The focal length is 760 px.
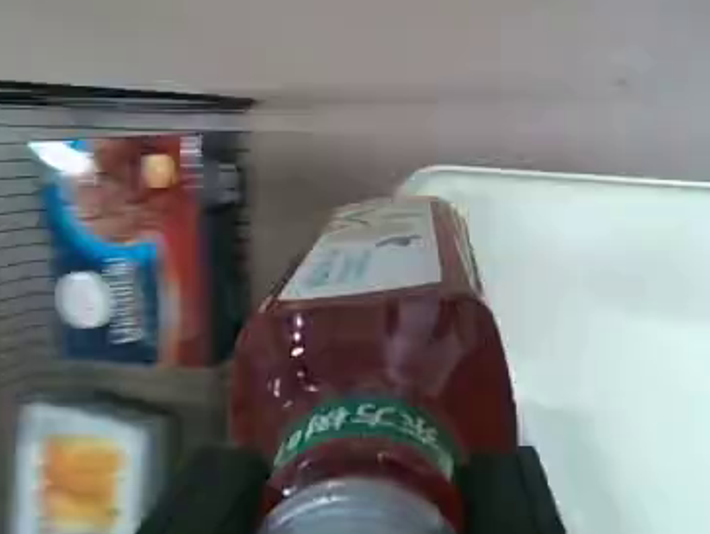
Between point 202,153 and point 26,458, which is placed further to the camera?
point 26,458

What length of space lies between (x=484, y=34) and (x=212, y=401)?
1.086 feet

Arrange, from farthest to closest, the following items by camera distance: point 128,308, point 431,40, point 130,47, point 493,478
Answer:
1. point 130,47
2. point 128,308
3. point 431,40
4. point 493,478

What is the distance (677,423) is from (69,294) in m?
0.42

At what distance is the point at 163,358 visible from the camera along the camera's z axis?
520 mm

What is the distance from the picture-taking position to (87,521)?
1.874ft

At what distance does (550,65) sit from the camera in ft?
1.54

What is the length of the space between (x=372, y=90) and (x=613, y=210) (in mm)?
177

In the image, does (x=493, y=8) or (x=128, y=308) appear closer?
(x=493, y=8)

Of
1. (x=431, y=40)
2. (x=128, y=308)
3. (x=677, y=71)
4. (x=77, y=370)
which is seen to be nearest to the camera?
(x=677, y=71)

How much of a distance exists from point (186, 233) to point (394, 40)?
186mm

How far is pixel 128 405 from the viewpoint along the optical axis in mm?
587

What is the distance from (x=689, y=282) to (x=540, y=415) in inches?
5.17

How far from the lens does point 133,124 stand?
55.9 centimetres

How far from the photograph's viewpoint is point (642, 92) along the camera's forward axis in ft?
1.49

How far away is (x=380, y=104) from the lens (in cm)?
50.6

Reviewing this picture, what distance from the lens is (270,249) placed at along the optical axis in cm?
54.7

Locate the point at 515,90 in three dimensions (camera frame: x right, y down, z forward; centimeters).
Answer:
(10.4, -11.4, 47.8)

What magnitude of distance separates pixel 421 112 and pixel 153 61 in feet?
0.66

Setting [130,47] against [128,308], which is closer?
[128,308]

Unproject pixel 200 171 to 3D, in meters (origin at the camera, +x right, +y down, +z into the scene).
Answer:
(-0.098, -0.062, 0.490)

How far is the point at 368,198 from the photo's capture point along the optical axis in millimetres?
518

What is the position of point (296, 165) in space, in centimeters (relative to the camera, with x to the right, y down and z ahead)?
(-4.0, -7.1, 53.2)
